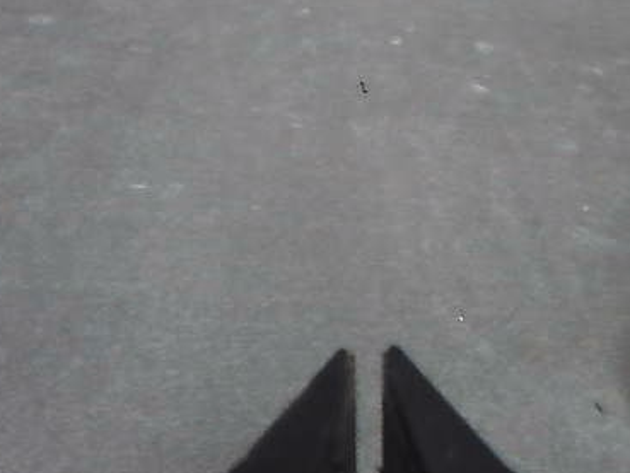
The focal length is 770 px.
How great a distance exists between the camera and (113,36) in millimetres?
518

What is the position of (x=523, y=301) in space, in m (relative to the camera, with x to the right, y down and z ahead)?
(0.089, 0.028, 0.329)

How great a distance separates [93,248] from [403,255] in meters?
0.135

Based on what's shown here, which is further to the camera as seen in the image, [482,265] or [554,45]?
[554,45]

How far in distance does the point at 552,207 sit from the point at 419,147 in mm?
82

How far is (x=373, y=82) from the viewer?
49.2 cm

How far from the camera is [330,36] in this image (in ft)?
1.795

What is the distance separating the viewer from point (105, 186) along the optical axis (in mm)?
379

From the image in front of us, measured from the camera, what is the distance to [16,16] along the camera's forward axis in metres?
0.533

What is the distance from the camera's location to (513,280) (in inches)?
13.37

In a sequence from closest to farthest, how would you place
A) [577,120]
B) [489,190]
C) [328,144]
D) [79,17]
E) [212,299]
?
1. [212,299]
2. [489,190]
3. [328,144]
4. [577,120]
5. [79,17]

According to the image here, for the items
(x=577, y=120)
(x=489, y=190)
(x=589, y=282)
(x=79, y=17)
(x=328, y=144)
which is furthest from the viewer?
(x=79, y=17)

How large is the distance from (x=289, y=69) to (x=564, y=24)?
0.816 feet

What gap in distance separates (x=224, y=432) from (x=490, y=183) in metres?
0.206

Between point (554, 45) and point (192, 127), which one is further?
point (554, 45)

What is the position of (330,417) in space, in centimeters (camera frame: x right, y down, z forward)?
(0.2, 2.3, 9.9)

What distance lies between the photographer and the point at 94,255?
1.107ft

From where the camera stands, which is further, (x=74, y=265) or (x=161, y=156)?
(x=161, y=156)

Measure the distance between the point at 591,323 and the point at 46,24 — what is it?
15.77 inches

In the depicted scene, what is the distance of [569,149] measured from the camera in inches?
17.40

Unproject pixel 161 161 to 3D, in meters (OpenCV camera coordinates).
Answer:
(-0.078, -0.039, 0.401)

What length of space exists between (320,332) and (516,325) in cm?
8.1

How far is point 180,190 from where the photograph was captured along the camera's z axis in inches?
14.98
